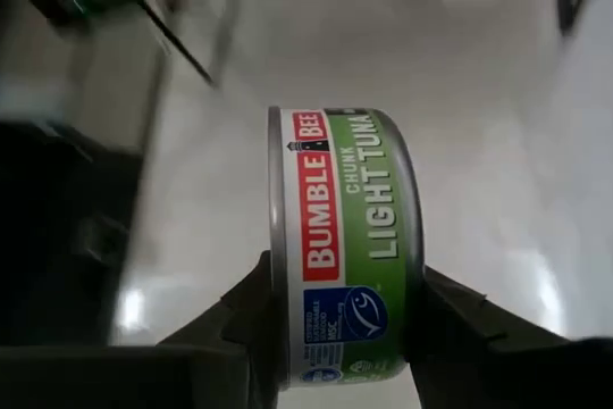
Question: I'm curious how long the green-labelled tin near (349, 245) is. I need it in mm.
Answer: 70

Question: Measure the width of the green-labelled tin near (349, 245) from the image. I need it in mm.
Answer: 33

